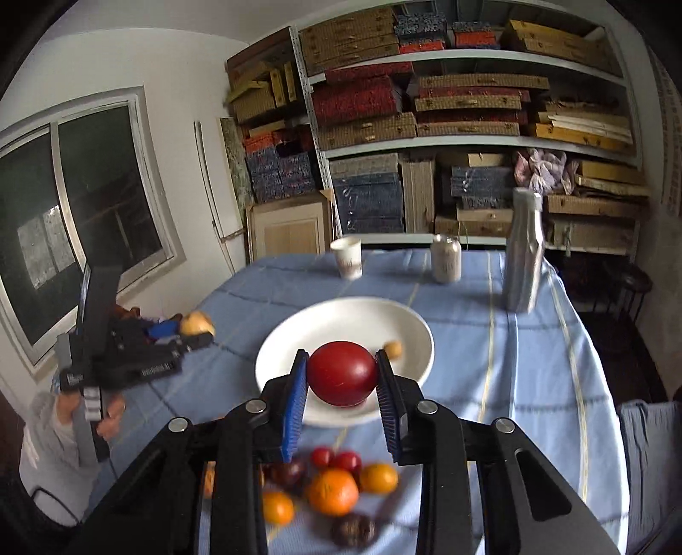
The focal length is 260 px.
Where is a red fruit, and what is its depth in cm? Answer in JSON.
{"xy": [342, 372], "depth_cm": 11.0}
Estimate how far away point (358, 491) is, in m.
0.210
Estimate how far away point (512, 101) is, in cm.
77.5
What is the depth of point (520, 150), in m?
0.969
